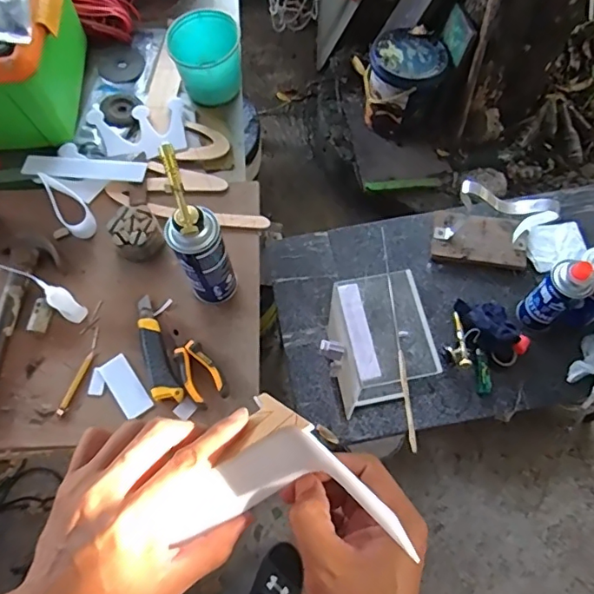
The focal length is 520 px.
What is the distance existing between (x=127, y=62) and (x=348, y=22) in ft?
3.408

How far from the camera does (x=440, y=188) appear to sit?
1609mm

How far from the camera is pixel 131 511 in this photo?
0.917 feet

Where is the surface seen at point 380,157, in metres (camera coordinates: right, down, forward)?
(0.264, -0.440, 1.644)

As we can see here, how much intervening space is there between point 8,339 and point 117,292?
16.4 centimetres

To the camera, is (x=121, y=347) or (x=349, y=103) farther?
(x=349, y=103)

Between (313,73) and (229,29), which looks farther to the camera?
(313,73)

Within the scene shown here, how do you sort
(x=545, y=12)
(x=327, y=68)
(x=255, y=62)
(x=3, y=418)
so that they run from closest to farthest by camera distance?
(x=3, y=418) → (x=545, y=12) → (x=327, y=68) → (x=255, y=62)

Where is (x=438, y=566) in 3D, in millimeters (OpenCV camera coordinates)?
(359, 681, 1317)

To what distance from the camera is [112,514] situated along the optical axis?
0.914 ft

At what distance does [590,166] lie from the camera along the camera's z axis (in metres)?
1.619

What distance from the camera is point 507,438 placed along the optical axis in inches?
55.30

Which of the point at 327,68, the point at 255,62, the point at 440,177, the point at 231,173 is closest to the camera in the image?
the point at 231,173

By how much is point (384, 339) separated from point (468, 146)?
112.5 cm

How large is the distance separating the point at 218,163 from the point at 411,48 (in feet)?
3.015

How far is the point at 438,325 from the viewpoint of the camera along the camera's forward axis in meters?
0.948

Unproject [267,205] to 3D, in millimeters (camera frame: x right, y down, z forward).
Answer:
(-100, -305, 1735)

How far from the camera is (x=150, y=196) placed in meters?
0.857

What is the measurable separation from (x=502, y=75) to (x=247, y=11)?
43.09 inches

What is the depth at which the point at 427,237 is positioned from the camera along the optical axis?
1024mm

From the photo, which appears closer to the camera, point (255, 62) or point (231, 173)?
point (231, 173)

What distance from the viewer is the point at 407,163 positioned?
1.635 metres

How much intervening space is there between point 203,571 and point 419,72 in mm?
1490
